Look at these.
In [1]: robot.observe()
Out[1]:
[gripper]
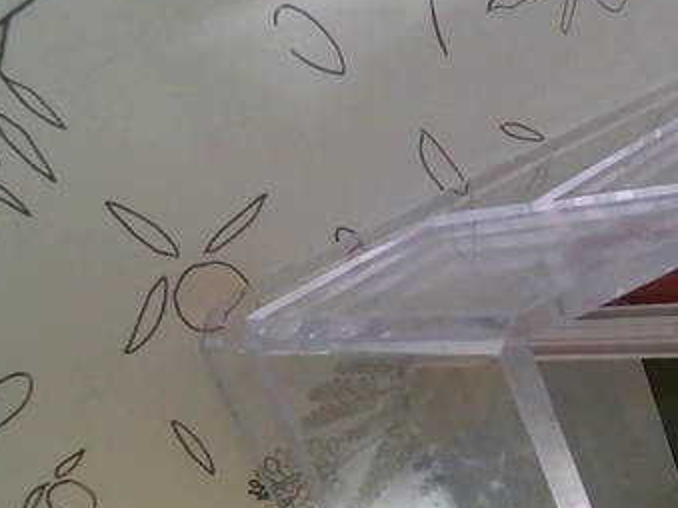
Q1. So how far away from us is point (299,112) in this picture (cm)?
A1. about 10.0 cm

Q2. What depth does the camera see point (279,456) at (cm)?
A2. about 10.2 cm

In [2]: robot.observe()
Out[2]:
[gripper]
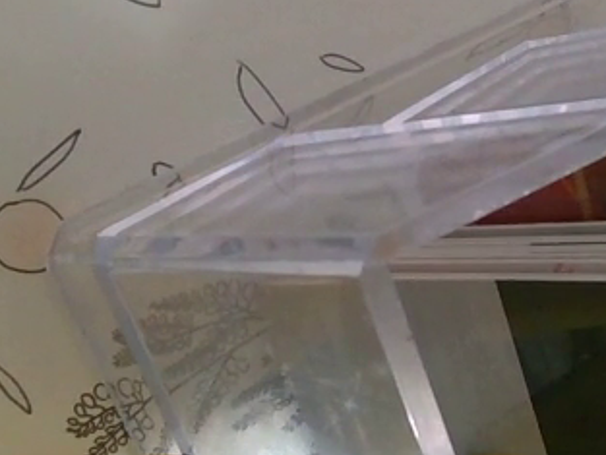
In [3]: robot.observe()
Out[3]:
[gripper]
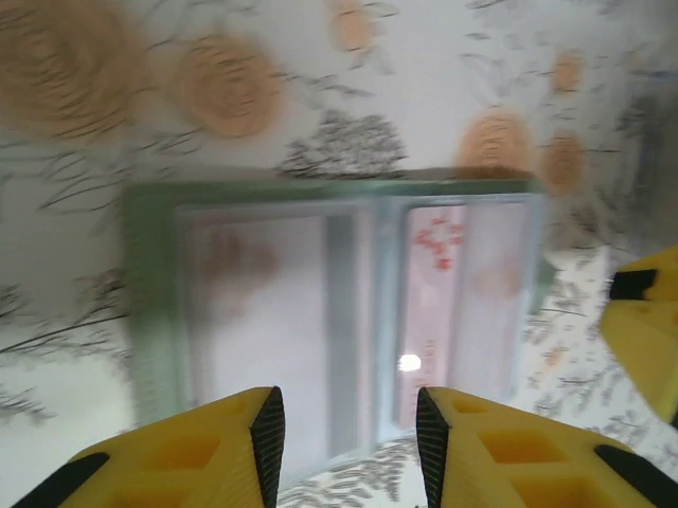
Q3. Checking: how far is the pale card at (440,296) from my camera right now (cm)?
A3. about 16.0 cm

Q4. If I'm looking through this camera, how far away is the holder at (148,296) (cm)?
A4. about 11.5 cm

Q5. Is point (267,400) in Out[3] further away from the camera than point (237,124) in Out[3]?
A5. no

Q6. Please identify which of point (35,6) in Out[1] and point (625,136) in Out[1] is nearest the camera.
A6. point (35,6) in Out[1]

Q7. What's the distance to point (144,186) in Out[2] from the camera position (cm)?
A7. about 9.7 cm

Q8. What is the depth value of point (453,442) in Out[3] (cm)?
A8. about 6.5 cm

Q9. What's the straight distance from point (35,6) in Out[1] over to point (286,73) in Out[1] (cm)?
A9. about 2.8 cm

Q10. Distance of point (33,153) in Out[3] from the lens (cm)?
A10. about 9.6 cm

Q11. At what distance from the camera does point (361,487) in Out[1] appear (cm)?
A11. about 10.6 cm

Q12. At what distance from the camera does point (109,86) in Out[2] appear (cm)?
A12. about 9.3 cm

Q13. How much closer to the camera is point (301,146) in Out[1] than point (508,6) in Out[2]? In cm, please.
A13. 2.0 cm

